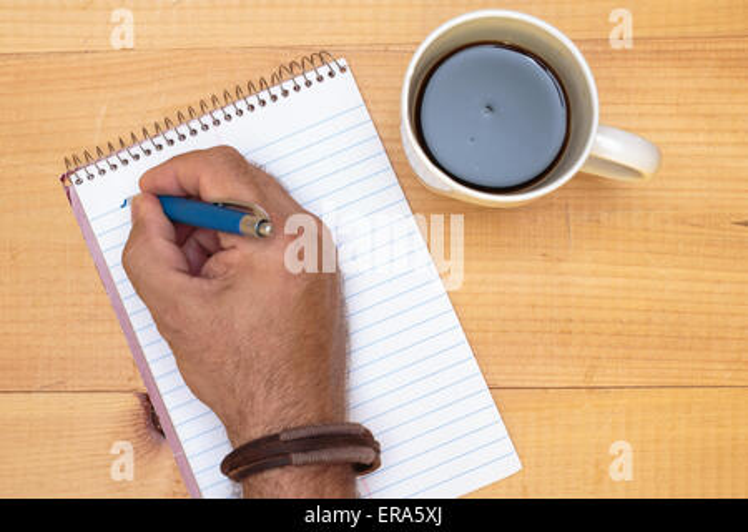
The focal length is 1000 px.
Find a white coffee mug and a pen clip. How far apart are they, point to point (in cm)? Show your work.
White coffee mug: pixel (580, 103), depth ≈ 44.0 cm
Pen clip: pixel (253, 216), depth ≈ 46.1 cm
Gap across the image ≈ 15.4 cm
Depth gap = 46.1 - 44.0 = 2.1 cm
Distance = √(gap across the image² + depth gap²) = √(15.4² + 2.1²) = 15.5 cm
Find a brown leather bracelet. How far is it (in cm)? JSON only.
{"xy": [305, 449], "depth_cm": 45.7}
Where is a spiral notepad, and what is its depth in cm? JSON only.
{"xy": [373, 266], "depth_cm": 49.9}
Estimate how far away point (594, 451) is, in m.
0.499
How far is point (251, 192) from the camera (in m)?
0.473
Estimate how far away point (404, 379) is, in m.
0.497
